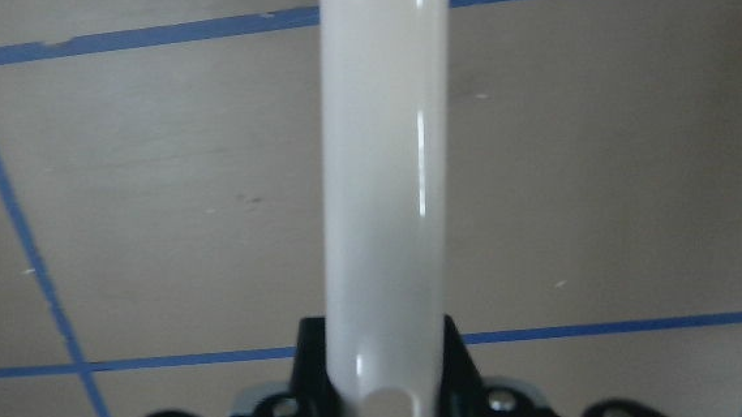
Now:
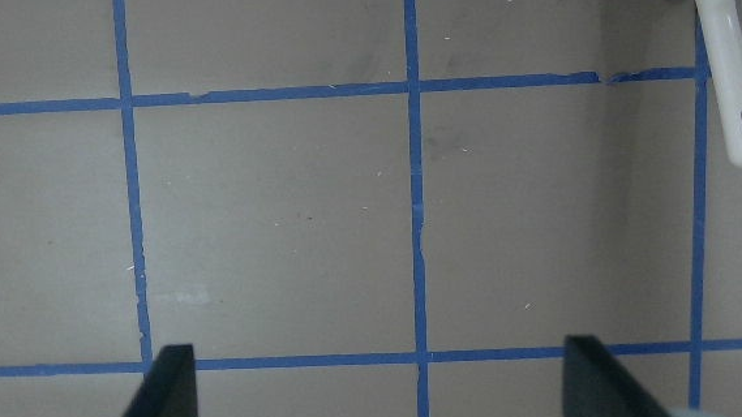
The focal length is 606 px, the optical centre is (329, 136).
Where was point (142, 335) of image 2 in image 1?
[66, 338]
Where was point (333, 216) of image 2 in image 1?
[290, 196]
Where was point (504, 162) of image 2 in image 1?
[541, 110]
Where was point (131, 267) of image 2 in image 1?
[30, 270]
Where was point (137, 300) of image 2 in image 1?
[49, 304]
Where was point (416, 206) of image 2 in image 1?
hidden
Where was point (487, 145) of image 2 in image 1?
[516, 87]
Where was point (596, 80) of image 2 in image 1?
out of view
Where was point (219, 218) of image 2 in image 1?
[132, 207]
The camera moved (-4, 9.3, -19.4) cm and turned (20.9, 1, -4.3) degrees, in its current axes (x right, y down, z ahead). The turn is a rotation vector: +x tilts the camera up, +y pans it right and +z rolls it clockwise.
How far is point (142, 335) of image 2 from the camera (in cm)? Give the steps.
Same point in image 1: (66, 338)
Lens distortion: small
Without the rotation = (66, 338) rotated by (-20.9, -1, 4.3) degrees = (-34, 608)
Shift in y = 608 - 335 = 273 px
Pixels from centre = 608 - 136 = 472 px
Depth = (focal length × move down - pixels from centre × move ahead) / shift = (606 × 9.3 - 472 × (-19.4)) / 273 = (5635.8 - (-9156.8)) / 273 = 14792.6 / 273 = 54.2 cm
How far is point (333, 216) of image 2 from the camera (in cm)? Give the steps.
Same point in image 1: (290, 196)
Lens distortion: small
Without the rotation = (290, 196) rotated by (-20.9, -1, 4.3) degrees = (260, 435)
Shift in y = 435 - 216 = 219 px
Pixels from centre = 435 - 136 = 299 px
Depth = (focal length × move down - pixels from centre × move ahead) / shift = (606 × 9.3 - 299 × (-19.4)) / 219 = (5635.8 - (-5800.6)) / 219 = 11436.4 / 219 = 52.2 cm
